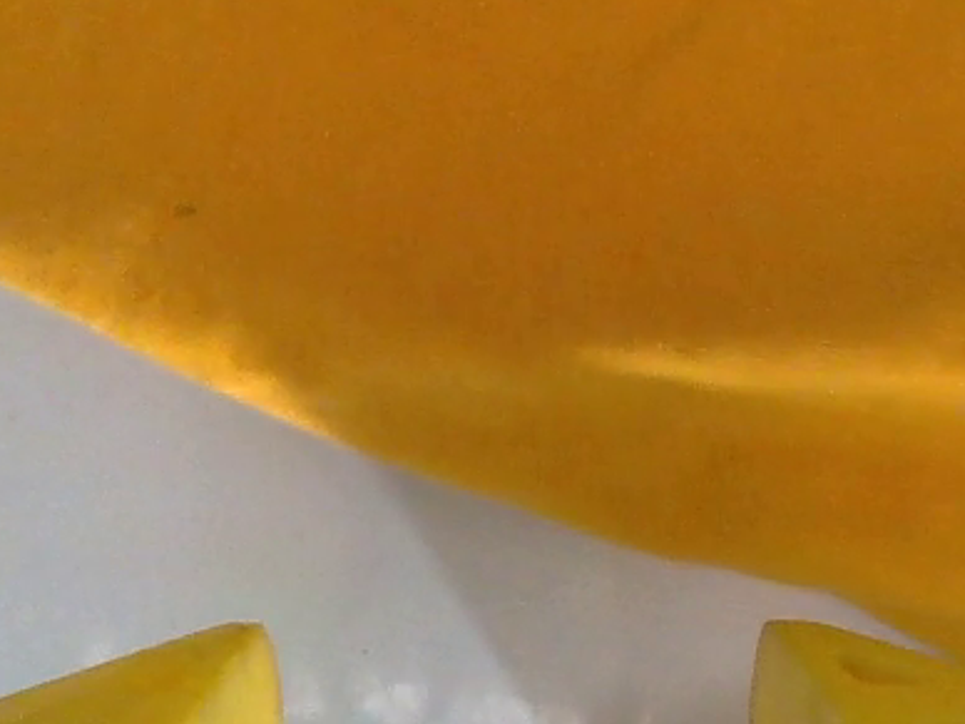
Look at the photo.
is the yellow cloth at column 727, row 138 on the gripper's right side
(Y/N)
=> Y
The yellow cloth at column 727, row 138: still ahead of the fingertips after they advance 0.021 m in the direction they face? (Y/N)
=> Y
